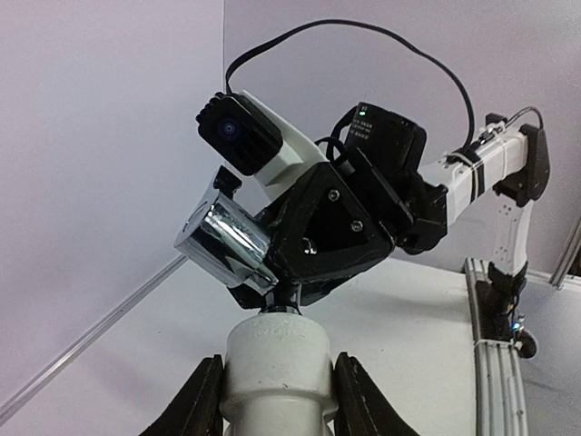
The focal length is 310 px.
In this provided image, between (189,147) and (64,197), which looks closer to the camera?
(64,197)

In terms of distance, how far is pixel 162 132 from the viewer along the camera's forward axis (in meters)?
0.652

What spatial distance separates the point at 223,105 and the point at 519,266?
59.4 centimetres

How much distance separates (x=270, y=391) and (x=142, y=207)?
649mm

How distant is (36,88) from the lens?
0.349m

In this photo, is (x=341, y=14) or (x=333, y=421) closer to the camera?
(x=333, y=421)

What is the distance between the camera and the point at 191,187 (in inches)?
31.36

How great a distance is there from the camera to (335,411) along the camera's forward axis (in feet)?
0.261

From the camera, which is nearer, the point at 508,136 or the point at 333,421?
the point at 333,421

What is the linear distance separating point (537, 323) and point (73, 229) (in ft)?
3.326

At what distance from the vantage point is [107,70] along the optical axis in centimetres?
46.5

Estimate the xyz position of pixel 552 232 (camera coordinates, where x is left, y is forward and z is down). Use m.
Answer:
(-0.726, 0.612, 0.055)

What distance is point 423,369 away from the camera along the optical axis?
18.73 inches

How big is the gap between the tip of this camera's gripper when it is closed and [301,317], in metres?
0.019

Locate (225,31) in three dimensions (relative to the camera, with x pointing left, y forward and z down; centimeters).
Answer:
(15.9, 74.9, -50.4)

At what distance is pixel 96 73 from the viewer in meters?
0.447

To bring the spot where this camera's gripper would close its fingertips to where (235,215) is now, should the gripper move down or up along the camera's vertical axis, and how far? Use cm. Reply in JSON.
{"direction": "up", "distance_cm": 5.1}

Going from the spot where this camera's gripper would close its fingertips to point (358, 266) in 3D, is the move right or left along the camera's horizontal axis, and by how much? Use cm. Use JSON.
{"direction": "right", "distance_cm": 3.8}

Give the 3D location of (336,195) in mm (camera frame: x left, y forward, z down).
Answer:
(-30, 171, -9)

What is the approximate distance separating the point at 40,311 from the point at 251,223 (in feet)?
1.799

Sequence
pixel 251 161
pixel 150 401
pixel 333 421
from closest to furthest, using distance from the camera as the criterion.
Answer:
pixel 333 421 < pixel 251 161 < pixel 150 401

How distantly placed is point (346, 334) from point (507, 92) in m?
0.647

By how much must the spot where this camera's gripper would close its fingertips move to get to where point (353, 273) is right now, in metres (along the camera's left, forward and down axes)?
(-0.036, 0.062, -0.020)

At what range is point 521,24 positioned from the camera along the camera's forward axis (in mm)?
460

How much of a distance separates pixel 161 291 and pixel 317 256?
612 millimetres

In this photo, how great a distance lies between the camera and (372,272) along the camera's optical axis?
0.744 metres

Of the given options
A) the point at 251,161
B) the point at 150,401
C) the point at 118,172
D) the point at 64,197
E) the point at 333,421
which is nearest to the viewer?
the point at 333,421
